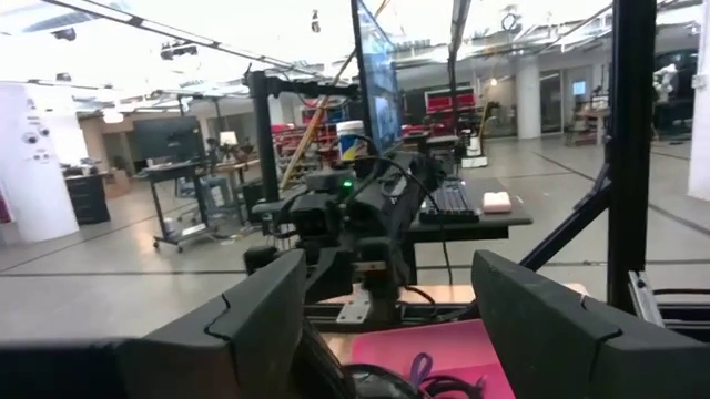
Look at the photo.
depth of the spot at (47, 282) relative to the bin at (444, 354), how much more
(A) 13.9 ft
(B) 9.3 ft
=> B
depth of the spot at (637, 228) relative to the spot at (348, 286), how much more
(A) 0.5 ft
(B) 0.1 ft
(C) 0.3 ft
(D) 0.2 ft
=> C
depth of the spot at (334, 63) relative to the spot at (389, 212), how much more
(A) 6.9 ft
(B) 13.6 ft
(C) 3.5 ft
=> B
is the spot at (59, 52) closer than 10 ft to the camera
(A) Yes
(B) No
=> B
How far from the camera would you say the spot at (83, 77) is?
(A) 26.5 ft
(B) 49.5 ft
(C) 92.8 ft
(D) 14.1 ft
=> D
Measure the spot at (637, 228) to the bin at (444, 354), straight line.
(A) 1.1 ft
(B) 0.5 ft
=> A
